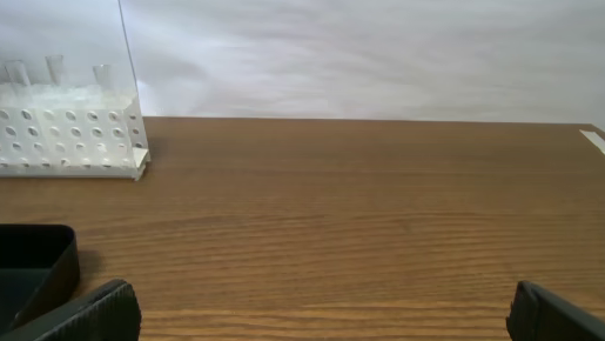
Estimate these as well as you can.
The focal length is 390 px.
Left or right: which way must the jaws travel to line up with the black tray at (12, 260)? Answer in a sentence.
With the gripper as reference, the black tray at (12, 260) sits to the left.

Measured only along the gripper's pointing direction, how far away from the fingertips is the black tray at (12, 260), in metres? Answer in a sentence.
The black tray at (12, 260) lies ahead of the gripper tips, along the gripper axis, by 0.142 m.

